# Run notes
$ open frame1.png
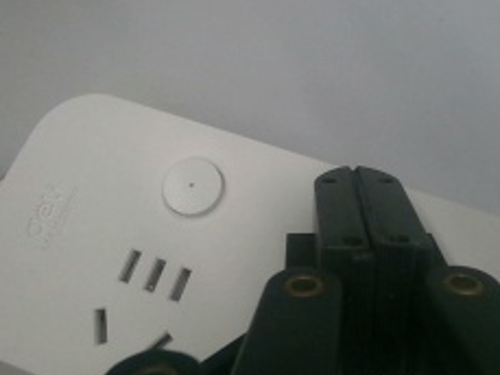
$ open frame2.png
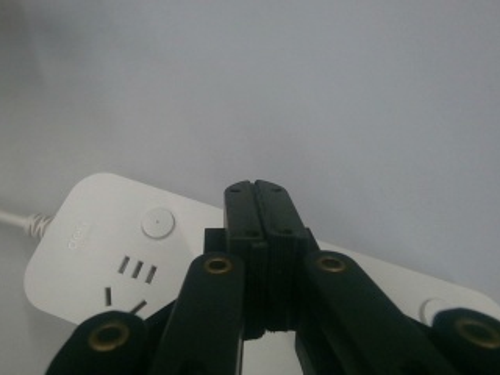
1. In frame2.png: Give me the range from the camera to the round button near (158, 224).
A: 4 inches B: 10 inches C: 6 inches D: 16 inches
C
